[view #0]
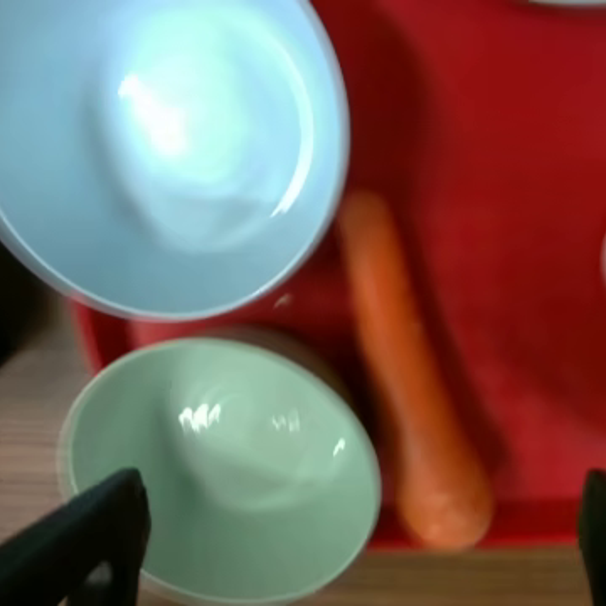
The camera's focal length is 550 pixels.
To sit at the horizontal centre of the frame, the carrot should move left.
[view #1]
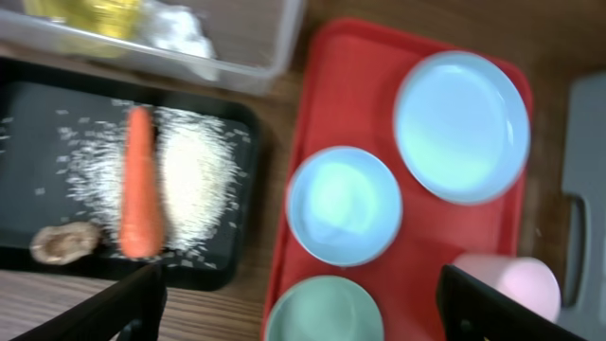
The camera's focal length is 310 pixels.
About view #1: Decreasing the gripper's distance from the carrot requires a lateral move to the left.
